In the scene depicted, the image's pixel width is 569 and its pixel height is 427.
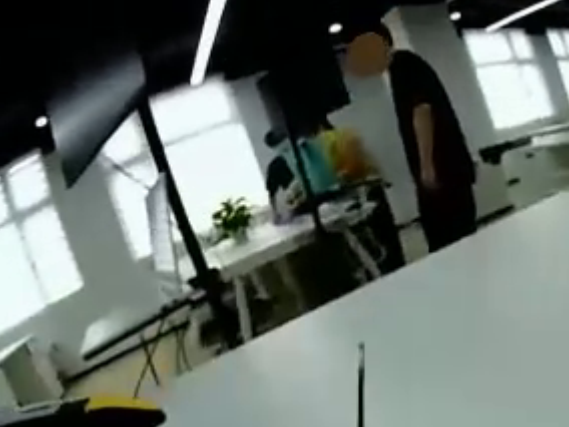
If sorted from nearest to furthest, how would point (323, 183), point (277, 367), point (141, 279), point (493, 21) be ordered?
point (277, 367), point (323, 183), point (141, 279), point (493, 21)

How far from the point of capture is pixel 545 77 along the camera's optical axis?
201.81 inches

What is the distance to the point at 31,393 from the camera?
311.7 centimetres

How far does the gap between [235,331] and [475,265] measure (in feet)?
1.932

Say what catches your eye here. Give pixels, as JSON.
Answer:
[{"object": "tweezers", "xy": [359, 413]}]

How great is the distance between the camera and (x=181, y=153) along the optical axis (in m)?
4.405

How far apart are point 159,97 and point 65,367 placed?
118.53 inches

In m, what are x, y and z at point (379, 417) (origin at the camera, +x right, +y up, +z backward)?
(0.088, -0.196, -0.366)

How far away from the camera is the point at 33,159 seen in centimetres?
397.6

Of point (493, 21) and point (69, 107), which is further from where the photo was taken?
point (493, 21)

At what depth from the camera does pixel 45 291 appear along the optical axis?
3.903 metres

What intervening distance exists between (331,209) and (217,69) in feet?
9.420

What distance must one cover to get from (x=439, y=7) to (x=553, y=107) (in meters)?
2.621

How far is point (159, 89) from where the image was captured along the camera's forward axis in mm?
4400

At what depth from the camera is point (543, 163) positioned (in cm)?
262.2

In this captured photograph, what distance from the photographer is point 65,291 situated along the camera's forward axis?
3.963 m

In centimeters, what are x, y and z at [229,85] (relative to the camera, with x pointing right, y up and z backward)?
(-64.2, 144.0, -458.2)
